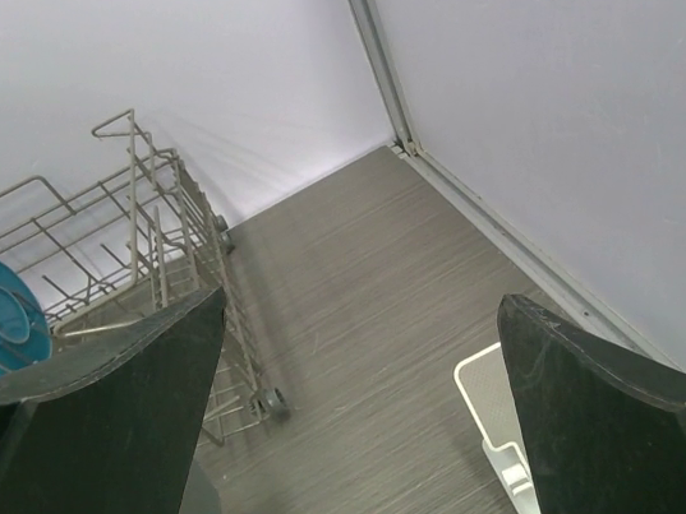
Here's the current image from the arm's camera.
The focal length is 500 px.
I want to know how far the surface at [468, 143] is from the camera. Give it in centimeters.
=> 63.8 cm
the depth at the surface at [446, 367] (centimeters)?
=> 49.4 cm
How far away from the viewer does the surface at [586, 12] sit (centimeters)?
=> 33.4 cm
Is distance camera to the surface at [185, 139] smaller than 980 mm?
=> yes
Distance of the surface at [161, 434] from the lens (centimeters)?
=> 10.9 cm
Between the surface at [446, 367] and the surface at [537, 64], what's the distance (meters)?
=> 0.294 m
